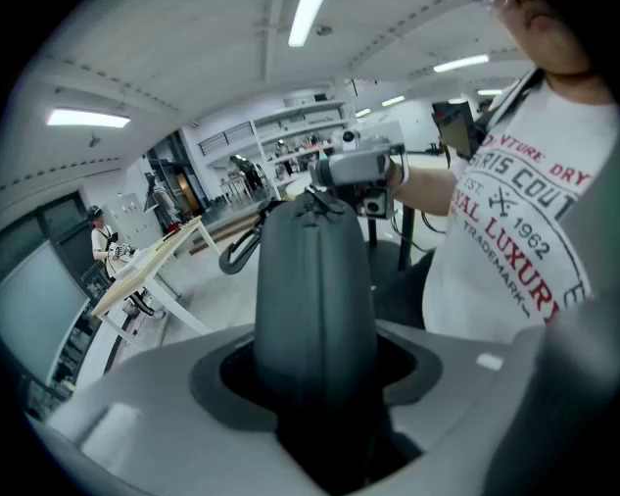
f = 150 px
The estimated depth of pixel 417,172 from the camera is 22.9 centimetres.
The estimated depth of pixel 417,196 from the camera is 24.8 centimetres.
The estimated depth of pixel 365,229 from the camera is 150.2 centimetres.
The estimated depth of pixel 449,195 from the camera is 21.5 centimetres.
